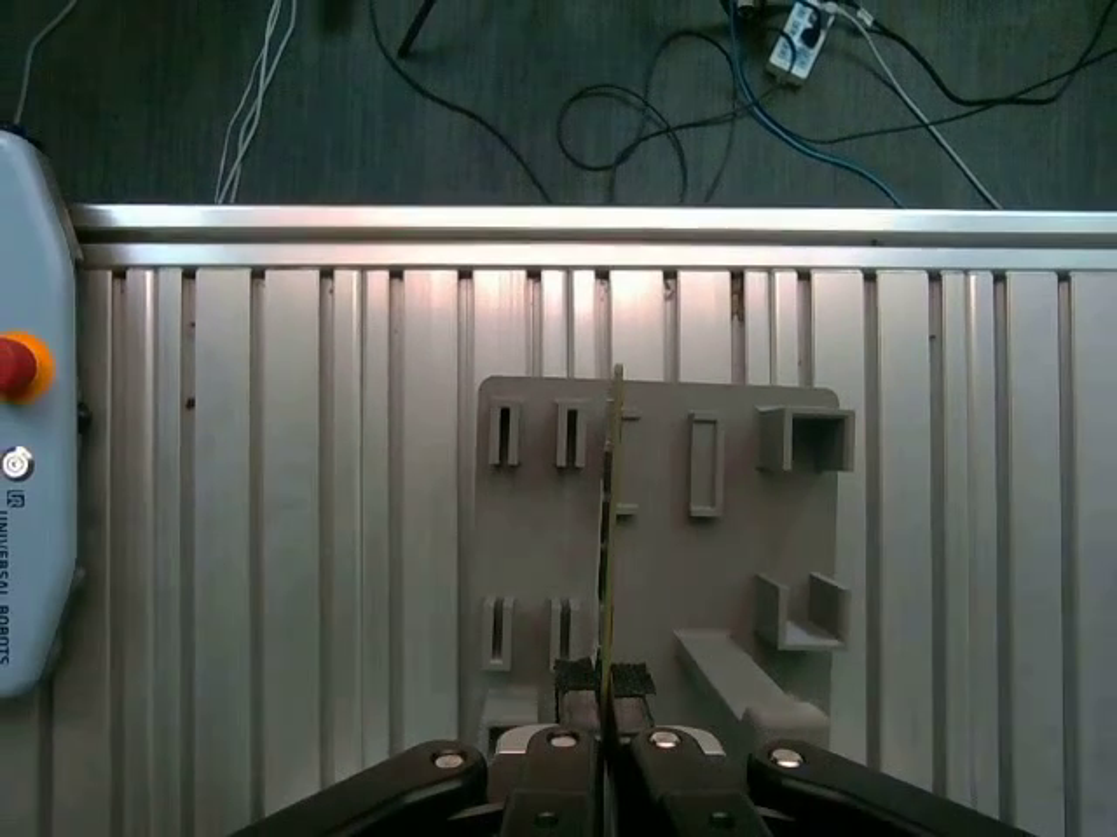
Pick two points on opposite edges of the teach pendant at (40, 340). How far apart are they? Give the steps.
Real span ≈ 28.0 cm
Endpoints: (40, 152), (40, 680)
Span in pixels = 680 - 152 = 528 px
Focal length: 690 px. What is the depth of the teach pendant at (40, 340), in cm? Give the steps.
Distance = focal length × real span / span in pixels = 690 × 28.0 / 528 = 36.6 cm
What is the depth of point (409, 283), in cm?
39.8
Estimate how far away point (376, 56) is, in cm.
125.1
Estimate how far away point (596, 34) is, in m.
1.259
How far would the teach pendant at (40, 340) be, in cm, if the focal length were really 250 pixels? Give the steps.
Distance = focal length × real span / span in pixels = 250 × 28.0 / 528 = 13.3 cm
